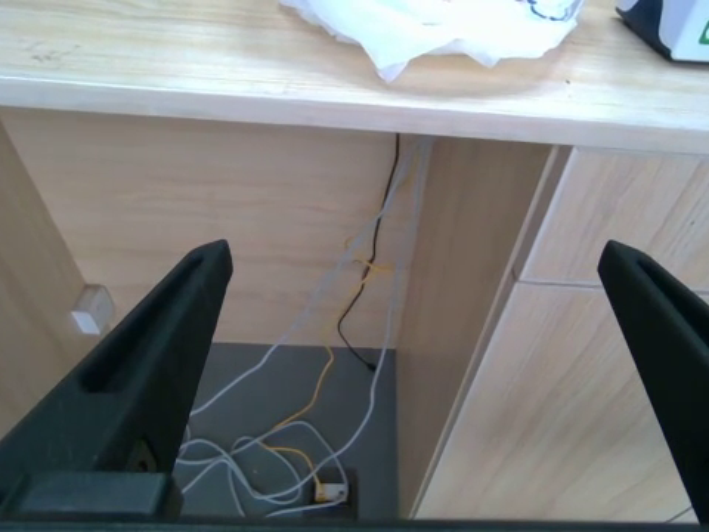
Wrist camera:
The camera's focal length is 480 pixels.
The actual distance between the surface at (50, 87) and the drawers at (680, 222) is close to 17.4 inches.
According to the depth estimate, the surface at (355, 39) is 11.9 inches from the camera.
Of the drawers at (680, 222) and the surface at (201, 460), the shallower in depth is the drawers at (680, 222).
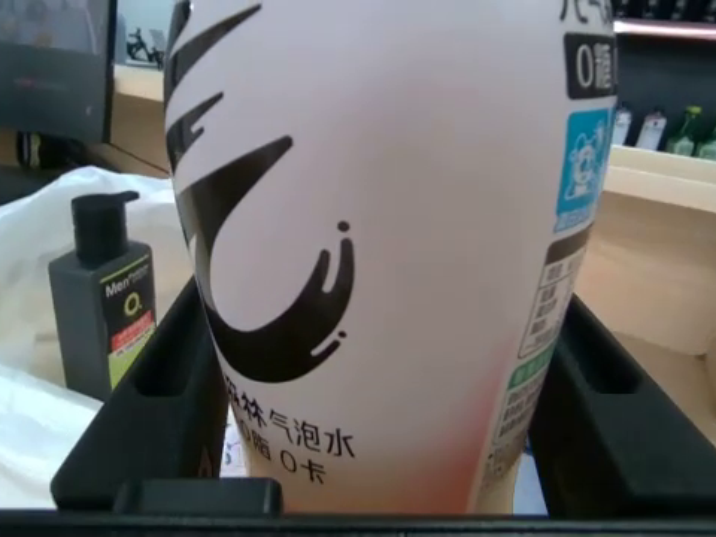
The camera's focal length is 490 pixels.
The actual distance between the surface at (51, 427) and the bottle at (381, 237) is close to 11.1 inches.
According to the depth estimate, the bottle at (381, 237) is 2.3 inches from the camera.
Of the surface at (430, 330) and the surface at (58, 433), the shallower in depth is the surface at (430, 330).
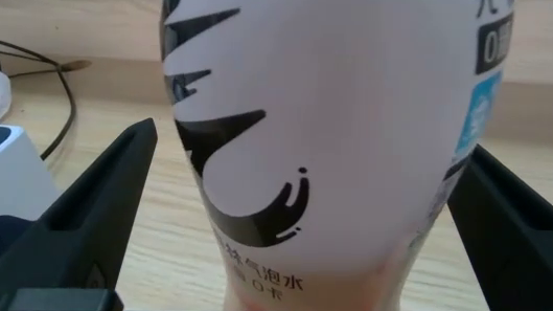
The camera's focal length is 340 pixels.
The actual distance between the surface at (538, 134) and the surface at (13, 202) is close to 15.4 inches.
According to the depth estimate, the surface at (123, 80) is 17.2 inches from the camera.
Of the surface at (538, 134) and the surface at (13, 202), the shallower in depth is the surface at (13, 202).
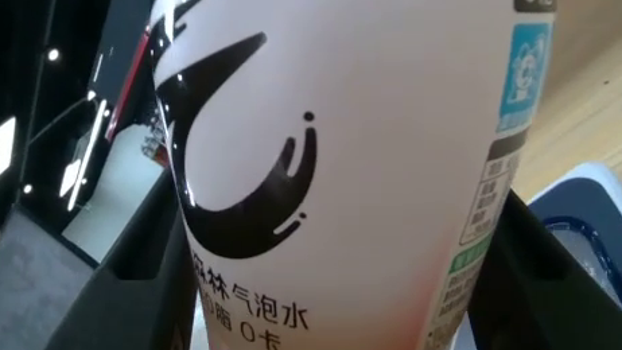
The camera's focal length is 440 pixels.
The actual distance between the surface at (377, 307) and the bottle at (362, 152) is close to 1.1 inches.
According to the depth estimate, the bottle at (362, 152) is 2.4 inches from the camera.
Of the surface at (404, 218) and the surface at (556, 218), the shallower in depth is the surface at (404, 218).
